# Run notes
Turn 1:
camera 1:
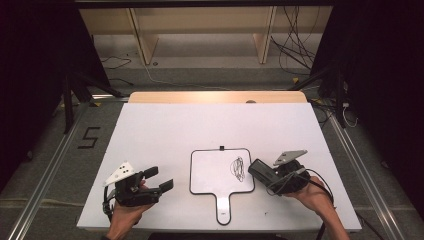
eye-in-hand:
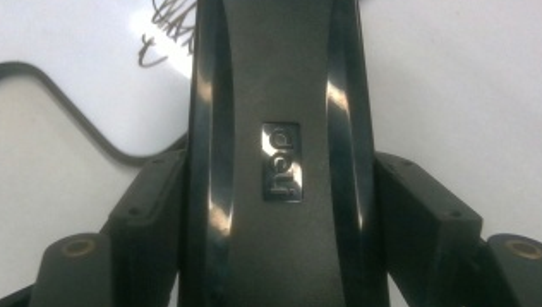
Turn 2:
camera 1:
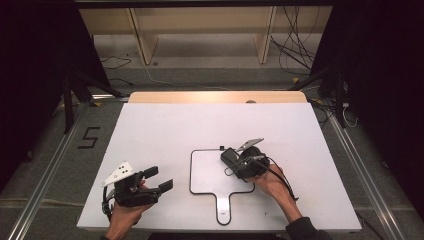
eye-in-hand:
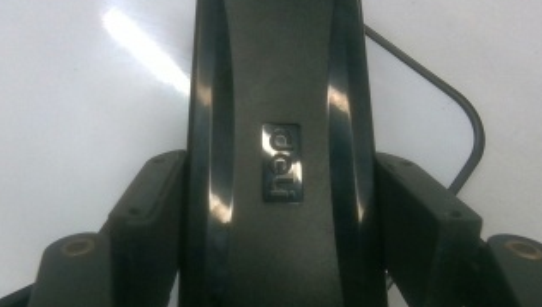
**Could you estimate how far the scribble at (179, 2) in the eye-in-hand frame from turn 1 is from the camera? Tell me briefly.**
About 17.1 centimetres.

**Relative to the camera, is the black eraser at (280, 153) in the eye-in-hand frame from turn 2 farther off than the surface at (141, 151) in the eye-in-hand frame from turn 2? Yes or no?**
no

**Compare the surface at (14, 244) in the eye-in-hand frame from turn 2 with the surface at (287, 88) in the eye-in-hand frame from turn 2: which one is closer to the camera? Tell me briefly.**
The surface at (287, 88) in the eye-in-hand frame from turn 2.

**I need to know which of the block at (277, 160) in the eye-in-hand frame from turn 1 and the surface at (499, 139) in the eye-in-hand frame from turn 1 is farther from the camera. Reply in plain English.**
The surface at (499, 139) in the eye-in-hand frame from turn 1, by depth.

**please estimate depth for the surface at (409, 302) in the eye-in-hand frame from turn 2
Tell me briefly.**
Looks like 7.7 centimetres.

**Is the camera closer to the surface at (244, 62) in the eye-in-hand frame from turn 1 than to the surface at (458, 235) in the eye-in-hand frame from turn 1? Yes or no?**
no

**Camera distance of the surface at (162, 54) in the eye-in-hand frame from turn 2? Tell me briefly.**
13.6 centimetres from the camera.

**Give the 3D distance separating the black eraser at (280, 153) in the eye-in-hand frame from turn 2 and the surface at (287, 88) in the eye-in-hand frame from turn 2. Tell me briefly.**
Straight line: 1.6 centimetres.

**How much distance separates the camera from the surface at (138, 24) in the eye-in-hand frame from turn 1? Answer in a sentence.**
That's 16.5 centimetres.

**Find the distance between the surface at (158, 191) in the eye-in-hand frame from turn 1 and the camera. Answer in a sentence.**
I'd say 7.4 centimetres.

